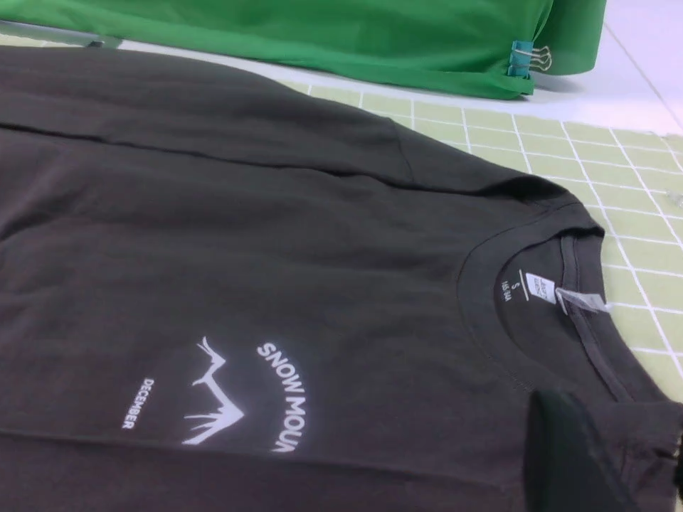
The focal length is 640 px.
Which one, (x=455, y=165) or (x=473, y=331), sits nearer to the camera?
(x=473, y=331)

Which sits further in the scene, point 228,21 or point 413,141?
point 228,21

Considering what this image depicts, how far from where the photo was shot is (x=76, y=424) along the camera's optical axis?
285 millimetres

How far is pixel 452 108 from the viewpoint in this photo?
0.61 metres

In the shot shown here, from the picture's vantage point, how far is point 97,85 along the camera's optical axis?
0.54 m

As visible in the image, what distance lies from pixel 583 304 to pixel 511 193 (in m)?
0.14

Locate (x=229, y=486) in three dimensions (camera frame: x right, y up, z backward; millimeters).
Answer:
(-45, -94, -267)

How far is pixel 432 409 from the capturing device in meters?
0.31

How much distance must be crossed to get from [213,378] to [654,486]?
21.0cm

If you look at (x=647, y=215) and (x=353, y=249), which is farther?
(x=647, y=215)

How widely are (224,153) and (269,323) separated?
18.7 centimetres

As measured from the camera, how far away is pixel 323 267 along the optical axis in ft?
1.28

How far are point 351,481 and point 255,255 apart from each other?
165 millimetres

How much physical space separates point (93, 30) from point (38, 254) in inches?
14.12

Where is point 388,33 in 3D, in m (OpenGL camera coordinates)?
(0.047, 0.221, -0.644)

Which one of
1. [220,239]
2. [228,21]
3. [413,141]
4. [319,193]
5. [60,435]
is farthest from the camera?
[228,21]

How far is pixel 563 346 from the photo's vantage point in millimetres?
351

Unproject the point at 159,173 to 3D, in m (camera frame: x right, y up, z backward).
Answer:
(-0.122, 0.055, -0.451)

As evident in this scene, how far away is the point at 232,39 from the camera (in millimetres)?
647

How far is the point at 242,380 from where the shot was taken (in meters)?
0.31

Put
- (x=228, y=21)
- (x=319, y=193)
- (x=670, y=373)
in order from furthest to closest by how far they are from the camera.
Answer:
(x=228, y=21) > (x=319, y=193) > (x=670, y=373)

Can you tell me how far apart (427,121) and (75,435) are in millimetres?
408

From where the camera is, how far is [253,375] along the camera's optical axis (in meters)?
0.32
